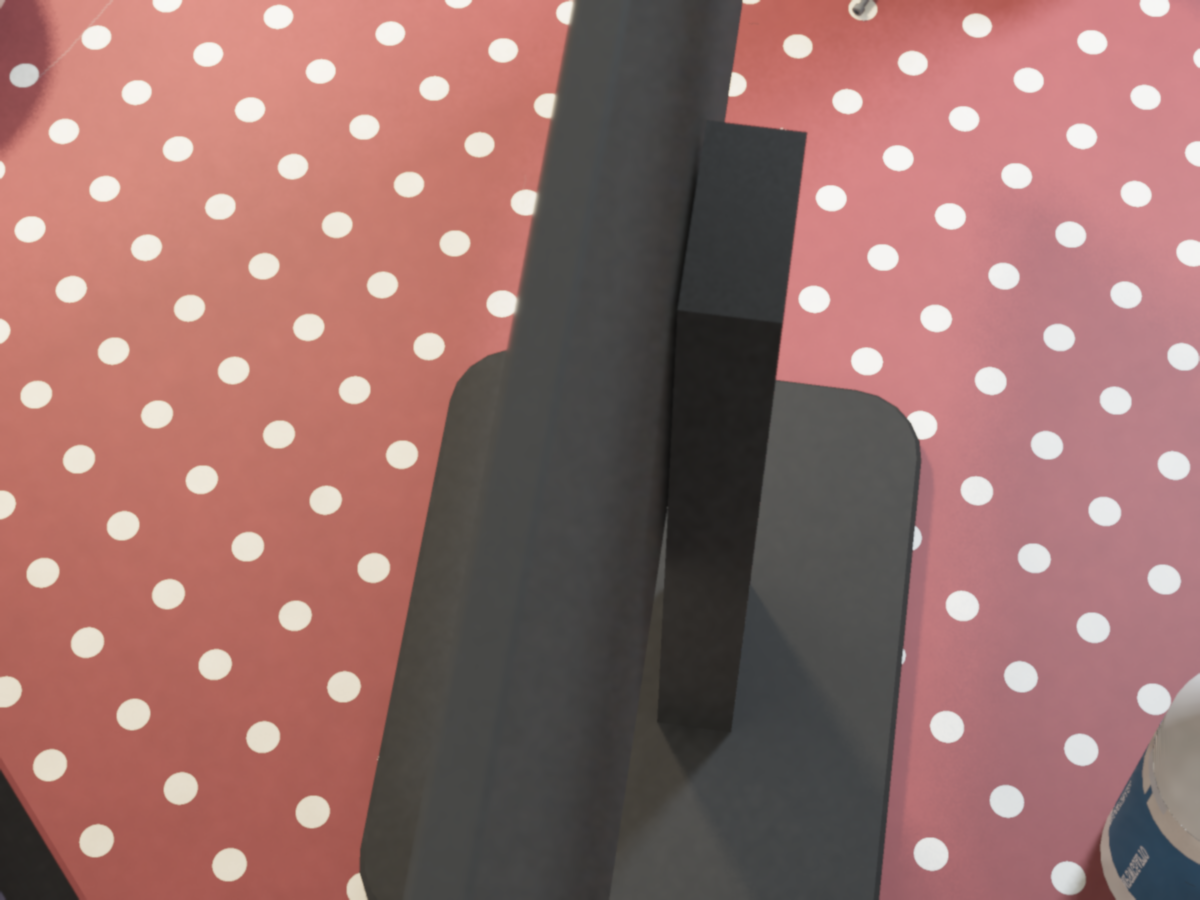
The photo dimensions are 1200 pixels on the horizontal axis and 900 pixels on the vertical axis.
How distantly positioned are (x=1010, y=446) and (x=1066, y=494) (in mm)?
27

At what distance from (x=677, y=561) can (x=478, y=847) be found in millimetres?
417

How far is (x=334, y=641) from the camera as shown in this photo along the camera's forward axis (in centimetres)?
83.7

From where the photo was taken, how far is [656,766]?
805 mm

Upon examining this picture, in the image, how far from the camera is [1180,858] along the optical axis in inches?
28.77

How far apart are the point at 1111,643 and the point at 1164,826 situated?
0.119 metres

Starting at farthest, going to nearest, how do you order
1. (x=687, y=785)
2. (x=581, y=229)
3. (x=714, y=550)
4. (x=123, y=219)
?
(x=123, y=219), (x=687, y=785), (x=714, y=550), (x=581, y=229)

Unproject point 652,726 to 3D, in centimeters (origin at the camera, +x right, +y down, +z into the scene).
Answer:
(1.8, 9.3, 81.1)

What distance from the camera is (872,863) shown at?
31.08 inches

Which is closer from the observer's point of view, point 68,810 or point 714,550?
point 714,550

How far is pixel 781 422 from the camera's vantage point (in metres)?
0.864

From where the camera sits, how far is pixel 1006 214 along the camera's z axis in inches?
36.09

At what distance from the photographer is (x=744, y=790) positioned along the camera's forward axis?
2.628ft

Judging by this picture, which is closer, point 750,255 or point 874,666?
point 750,255

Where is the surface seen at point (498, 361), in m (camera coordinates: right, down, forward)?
(-0.037, -0.032, 0.876)

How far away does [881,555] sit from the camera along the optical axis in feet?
2.757

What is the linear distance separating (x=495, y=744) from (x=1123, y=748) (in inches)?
22.31

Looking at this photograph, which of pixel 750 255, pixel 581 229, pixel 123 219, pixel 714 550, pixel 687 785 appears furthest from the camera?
pixel 123 219

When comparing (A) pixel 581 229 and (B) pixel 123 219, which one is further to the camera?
(B) pixel 123 219

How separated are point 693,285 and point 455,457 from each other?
0.295 meters

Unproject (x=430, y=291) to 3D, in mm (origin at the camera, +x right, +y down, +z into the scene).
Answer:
(-63, -59, 902)

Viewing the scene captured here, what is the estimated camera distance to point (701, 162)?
59.2 centimetres

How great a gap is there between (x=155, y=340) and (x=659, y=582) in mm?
211
